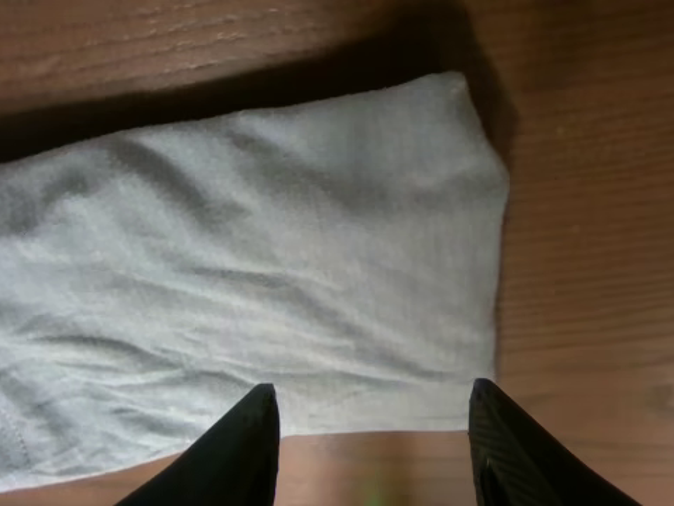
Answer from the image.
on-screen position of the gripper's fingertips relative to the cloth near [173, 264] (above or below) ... below
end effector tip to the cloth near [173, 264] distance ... 3.4 in
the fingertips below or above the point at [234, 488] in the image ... above
